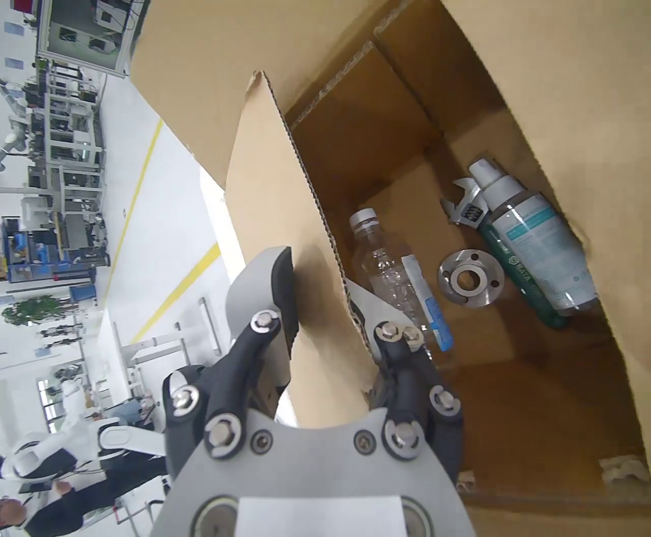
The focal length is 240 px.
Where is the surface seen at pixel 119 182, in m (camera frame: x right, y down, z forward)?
(-2.652, -1.195, 3.134)

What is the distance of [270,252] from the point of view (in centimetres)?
11.2

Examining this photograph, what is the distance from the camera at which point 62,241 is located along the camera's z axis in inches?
146.99

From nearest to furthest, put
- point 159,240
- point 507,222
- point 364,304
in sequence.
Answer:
point 364,304, point 507,222, point 159,240

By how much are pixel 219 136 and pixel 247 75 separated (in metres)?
0.05

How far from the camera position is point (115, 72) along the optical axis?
2383 millimetres

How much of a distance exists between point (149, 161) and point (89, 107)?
2.48 metres

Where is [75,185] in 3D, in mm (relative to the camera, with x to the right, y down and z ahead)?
(-3773, -1341, 3545)

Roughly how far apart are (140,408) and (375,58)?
4.28 m

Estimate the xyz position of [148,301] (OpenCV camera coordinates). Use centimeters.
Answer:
(-200.6, 36.1, 284.5)

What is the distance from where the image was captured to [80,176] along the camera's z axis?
11.815 feet

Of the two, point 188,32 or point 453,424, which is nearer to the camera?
point 453,424

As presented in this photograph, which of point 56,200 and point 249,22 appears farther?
point 56,200

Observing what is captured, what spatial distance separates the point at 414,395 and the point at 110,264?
527.9cm

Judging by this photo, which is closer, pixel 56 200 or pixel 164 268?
pixel 164 268

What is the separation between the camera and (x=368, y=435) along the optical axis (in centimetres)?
5.8

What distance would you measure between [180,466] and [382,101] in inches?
8.07

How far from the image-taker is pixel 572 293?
0.496ft

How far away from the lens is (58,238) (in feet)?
12.17

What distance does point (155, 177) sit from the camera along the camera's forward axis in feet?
7.59

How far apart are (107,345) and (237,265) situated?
1.75m

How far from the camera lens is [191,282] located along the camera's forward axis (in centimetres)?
204.0

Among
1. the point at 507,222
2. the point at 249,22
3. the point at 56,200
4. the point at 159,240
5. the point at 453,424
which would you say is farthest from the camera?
the point at 56,200
